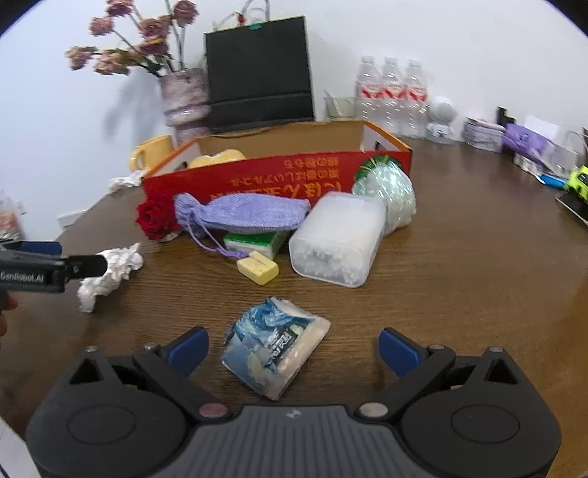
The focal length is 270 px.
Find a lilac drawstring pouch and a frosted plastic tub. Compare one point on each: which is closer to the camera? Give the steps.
Lilac drawstring pouch: at (241, 213), depth ≈ 23.4 cm
Frosted plastic tub: at (335, 244), depth ≈ 20.0 cm
Depths: 20.0 < 23.4
Closer: frosted plastic tub
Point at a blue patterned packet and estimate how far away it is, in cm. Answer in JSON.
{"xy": [274, 337], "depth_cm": 15.6}
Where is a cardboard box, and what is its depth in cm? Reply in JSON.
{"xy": [294, 160], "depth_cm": 28.4}
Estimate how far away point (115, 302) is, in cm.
22.3
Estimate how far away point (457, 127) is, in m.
0.635
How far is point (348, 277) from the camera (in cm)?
20.9
